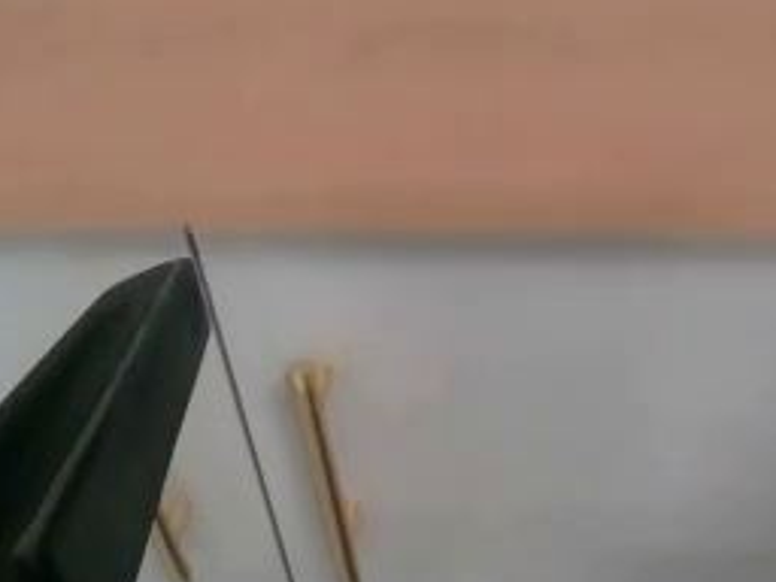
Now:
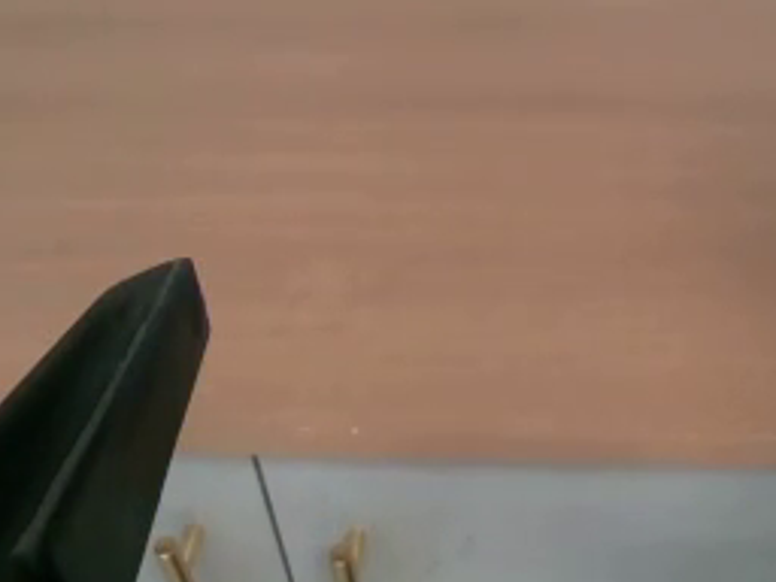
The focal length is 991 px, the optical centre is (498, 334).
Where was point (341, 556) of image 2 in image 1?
[302, 376]
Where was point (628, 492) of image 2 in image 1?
[656, 279]
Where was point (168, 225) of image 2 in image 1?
[104, 0]
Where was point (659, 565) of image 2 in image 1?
[689, 396]
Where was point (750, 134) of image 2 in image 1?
out of view
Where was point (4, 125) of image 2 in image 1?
out of view
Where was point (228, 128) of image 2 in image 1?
out of view
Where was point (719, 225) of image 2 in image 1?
out of view
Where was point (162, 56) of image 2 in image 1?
out of view
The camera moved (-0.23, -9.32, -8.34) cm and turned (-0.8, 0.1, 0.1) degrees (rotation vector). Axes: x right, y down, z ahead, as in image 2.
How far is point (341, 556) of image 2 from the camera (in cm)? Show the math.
Same point in image 1: (302, 376)
Lens distortion: small
With the camera's turn undone = (302, 376) rotated by (0.8, -0.1, -0.1) degrees = (300, 363)
Parallax in y = 363 - 556 = -193 px
Pixels from centre = 363 - 334 = 29 px
Depth = (focal length × move down - pixels from centre × move ahead) / parallax = (991 × (-9.32) - 29 × (-8.34)) / (-193) = (-9236.12 - (-241.86)) / (-193) = -8994.26 / (-193) = 46.6 cm
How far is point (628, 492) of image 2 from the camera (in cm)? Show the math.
Same point in image 1: (656, 279)
Lens distortion: small
With the camera's turn undone = (656, 279) rotated by (0.8, -0.1, -0.1) degrees = (654, 265)
Parallax in y = 265 - 492 = -227 px
Pixels from centre = 265 - 334 = -69 px
Depth = (focal length × move down - pixels from centre × move ahead) / parallax = (991 × (-9.32) - (-69) × (-8.34)) / (-227) = (-9236.12 - 575.46) / (-227) = -9811.58 / (-227) = 43.2 cm
